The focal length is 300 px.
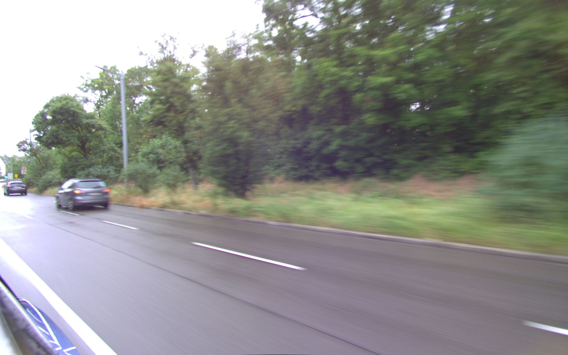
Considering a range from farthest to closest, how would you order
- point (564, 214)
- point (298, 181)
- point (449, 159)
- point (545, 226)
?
point (298, 181) → point (449, 159) → point (545, 226) → point (564, 214)

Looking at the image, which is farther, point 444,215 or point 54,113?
point 54,113

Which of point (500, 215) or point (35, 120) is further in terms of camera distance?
point (35, 120)

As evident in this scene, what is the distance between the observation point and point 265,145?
1120 centimetres

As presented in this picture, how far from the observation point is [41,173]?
119ft

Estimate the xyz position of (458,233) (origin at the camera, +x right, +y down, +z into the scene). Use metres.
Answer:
(3.77, 1.17, 6.22)

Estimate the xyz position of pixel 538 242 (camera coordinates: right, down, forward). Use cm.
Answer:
(475, 118, 541)

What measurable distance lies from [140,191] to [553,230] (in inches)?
786

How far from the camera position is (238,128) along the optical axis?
35.1 ft

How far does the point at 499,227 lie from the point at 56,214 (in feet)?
54.9

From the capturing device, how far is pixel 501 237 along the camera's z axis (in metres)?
5.88

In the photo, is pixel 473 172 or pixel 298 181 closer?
pixel 473 172

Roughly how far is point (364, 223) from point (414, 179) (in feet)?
23.6

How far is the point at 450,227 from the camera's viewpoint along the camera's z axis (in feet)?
20.7

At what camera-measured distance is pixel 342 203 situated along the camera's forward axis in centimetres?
927

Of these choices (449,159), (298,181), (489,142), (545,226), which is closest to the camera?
(545,226)

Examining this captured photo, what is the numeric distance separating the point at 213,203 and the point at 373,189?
7.32 metres

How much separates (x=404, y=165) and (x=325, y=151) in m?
4.20

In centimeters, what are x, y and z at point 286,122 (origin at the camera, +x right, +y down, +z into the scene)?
(47, -348, 1943)

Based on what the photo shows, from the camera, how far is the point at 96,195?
46.3ft

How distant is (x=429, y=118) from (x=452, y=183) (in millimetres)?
3481

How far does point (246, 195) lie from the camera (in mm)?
12909

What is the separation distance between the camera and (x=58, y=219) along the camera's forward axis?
11451mm
